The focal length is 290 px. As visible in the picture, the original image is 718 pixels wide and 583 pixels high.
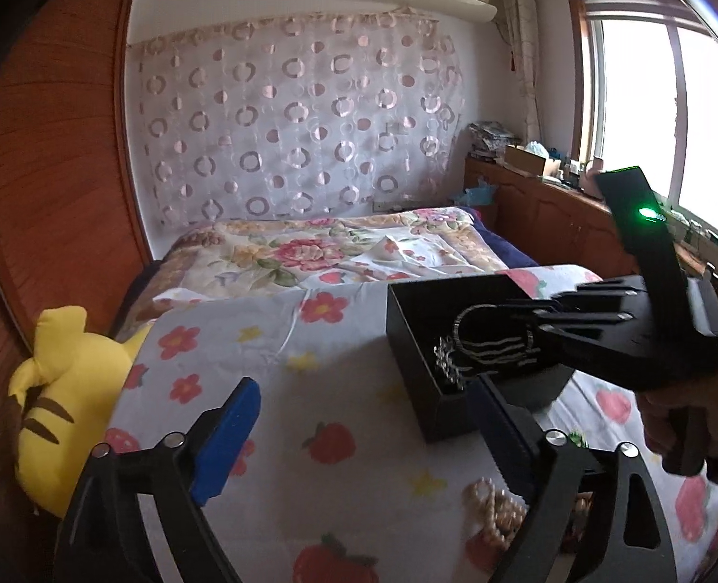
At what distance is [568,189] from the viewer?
1295mm

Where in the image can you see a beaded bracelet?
[496,506]

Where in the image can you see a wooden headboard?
(58, 192)

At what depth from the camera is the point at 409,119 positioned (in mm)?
1777

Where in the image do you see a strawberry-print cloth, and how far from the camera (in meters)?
(318, 386), 0.233 meters

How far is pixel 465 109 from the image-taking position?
1.797 meters

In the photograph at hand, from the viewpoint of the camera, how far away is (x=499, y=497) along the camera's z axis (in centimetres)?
13.8

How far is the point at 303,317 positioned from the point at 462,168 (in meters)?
2.200

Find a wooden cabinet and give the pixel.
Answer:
[555, 215]

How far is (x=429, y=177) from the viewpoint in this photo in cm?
202.4

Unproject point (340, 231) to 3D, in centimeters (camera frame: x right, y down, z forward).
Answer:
(-8.0, -25.5, 123.1)

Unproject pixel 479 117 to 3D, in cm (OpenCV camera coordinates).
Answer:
(93.4, -137.8, 185.0)

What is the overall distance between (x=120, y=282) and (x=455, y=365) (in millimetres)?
1072

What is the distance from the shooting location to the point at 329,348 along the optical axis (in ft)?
0.886

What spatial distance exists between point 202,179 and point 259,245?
3.480ft

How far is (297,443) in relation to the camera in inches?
7.34

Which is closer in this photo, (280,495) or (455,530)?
(455,530)

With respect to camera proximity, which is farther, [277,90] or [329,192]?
[329,192]

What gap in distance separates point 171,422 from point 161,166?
6.775 feet

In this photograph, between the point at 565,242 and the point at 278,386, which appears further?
the point at 565,242

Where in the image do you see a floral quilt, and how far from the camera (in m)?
(327, 253), 1.062 m

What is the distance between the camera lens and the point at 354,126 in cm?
175.6

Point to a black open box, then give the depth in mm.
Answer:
(420, 357), 183 mm
